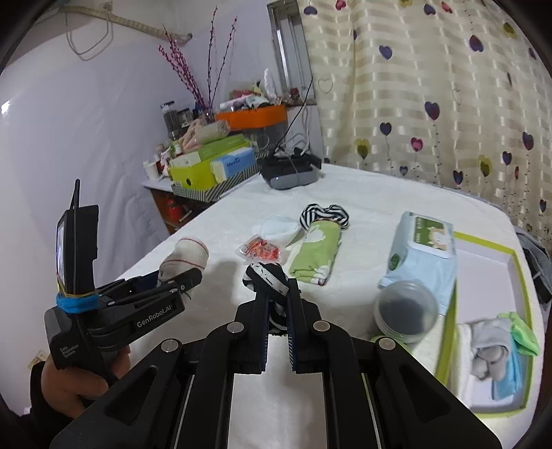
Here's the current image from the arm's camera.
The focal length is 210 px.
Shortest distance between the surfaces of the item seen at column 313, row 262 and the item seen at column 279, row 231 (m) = 0.015 m
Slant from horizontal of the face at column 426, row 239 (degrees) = 6 deg
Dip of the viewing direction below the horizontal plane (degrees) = 34 deg
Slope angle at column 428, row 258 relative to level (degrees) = 30 deg
